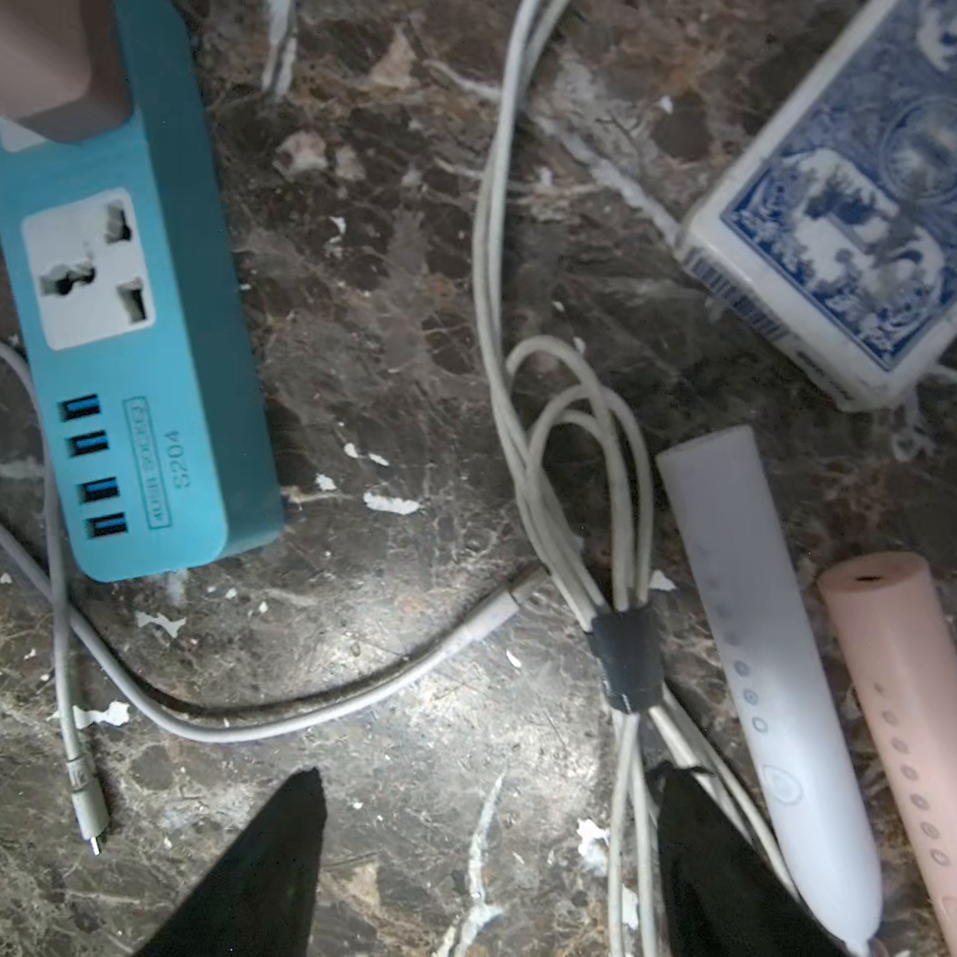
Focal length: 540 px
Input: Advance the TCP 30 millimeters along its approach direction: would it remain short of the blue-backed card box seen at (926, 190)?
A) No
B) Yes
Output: B
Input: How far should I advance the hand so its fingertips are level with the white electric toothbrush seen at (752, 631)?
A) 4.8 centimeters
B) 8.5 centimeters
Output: A
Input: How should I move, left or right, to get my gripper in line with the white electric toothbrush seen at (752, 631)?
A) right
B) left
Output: A
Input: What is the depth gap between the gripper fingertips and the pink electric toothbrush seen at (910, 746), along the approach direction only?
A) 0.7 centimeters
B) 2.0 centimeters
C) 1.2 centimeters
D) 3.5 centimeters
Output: D
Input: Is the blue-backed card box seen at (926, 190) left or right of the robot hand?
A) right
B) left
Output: A
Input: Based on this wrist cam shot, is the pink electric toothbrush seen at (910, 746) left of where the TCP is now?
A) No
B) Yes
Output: A
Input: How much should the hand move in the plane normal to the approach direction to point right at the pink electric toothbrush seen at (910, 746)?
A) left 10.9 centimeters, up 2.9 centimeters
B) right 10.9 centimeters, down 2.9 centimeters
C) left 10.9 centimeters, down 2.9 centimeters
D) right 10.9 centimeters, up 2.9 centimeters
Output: B
